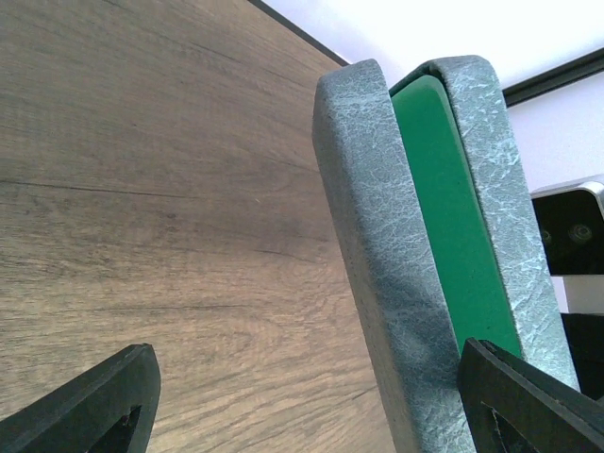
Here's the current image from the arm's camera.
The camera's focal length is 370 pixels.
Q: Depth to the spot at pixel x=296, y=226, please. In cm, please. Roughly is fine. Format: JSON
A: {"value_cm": 35}
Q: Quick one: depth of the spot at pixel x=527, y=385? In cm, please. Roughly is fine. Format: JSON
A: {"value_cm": 7}
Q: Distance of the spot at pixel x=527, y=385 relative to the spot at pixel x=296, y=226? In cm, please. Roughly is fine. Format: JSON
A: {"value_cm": 29}
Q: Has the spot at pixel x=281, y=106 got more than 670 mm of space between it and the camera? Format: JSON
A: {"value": false}
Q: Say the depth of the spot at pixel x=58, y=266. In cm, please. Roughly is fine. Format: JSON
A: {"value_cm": 19}
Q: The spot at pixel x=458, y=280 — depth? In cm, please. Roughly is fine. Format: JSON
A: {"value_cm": 10}
